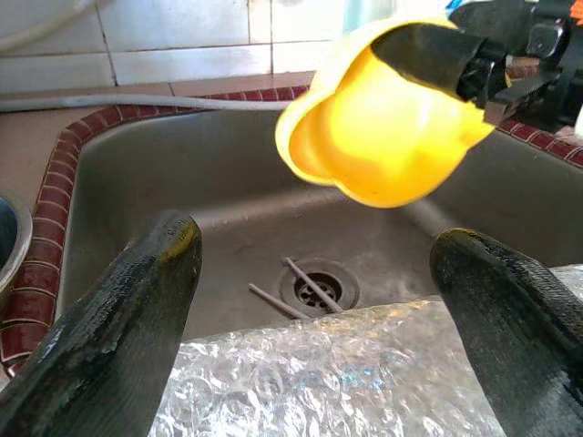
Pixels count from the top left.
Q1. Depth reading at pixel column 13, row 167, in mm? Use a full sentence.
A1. The camera sees pixel column 13, row 167 at a depth of 264 millimetres.

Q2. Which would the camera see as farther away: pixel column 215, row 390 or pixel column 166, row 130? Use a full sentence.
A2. Of pixel column 215, row 390 and pixel column 166, row 130, the camera is farther from pixel column 166, row 130.

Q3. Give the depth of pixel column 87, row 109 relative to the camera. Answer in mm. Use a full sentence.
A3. The distance between the lens and pixel column 87, row 109 is 362 millimetres.

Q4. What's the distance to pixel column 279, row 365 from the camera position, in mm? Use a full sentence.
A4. In this image, the depth of pixel column 279, row 365 is roughly 108 millimetres.

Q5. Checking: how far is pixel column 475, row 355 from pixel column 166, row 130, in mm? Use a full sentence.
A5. The distance of pixel column 475, row 355 from pixel column 166, row 130 is about 368 millimetres.

